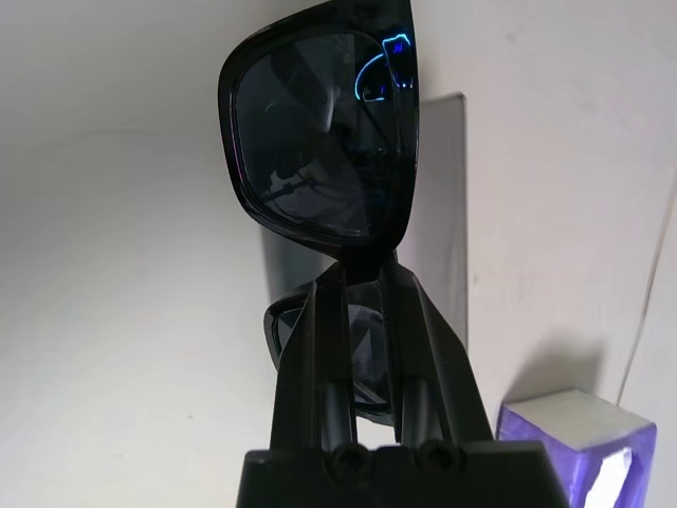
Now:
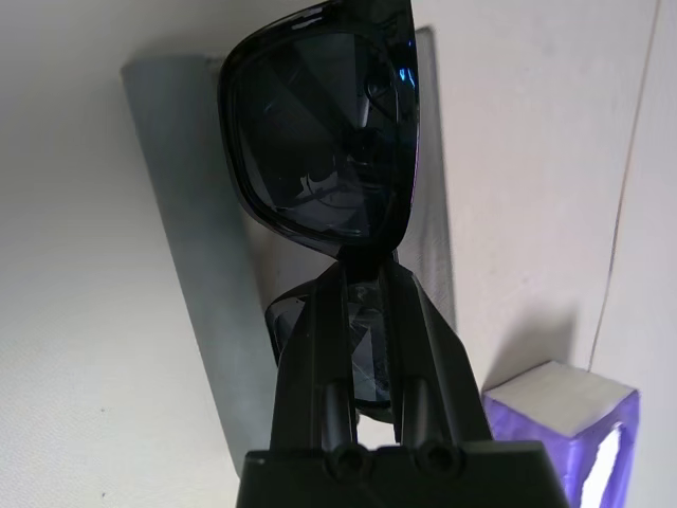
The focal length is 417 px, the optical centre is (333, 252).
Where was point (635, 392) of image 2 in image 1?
[653, 426]
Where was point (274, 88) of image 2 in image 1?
moved
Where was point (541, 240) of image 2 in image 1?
[568, 273]
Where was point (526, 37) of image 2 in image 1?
[562, 97]
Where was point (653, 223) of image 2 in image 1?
out of view
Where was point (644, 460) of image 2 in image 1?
out of view
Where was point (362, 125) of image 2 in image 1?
moved
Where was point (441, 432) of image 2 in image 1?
on the gripper
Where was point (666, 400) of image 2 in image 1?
out of view
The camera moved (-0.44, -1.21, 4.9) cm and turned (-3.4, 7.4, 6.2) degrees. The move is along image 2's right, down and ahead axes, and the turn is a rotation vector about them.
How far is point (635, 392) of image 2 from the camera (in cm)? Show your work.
Match in image 1: (653, 426)
Lens distortion: small
With the camera's turn undone = (653, 426) rotated by (3.4, -7.4, -6.2) degrees = (583, 356)
Shift in x = 583 − 635 = -52 px
Pixels from centre = 583 − 333 = 250 px
Depth = (focal length × move right − pixels from centre × move ahead) ÷ shift = (417 × (-0.44) − 250 × 4.9) ÷ (-52) = (-183.48 − 1225) ÷ (-52) = -1408.48 ÷ (-52) = 27.1 cm
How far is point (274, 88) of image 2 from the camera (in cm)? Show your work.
Match in image 1: it moved, so can't triangulate
Depth by eye ≈ 11.7 cm
